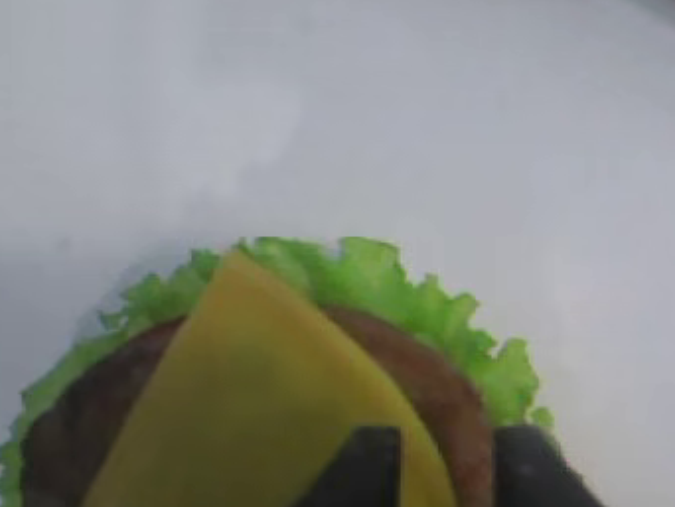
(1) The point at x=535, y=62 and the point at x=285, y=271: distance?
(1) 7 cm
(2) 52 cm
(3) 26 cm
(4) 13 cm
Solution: (1)
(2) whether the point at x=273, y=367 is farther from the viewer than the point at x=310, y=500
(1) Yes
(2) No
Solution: (1)
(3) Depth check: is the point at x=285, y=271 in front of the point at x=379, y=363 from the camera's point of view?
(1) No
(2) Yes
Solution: (1)
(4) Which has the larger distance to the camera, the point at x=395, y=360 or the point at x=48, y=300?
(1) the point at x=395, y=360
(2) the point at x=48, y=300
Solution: (2)
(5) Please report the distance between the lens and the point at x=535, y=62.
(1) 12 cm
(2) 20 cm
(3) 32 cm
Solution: (2)
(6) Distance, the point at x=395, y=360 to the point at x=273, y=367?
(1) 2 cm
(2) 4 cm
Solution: (1)
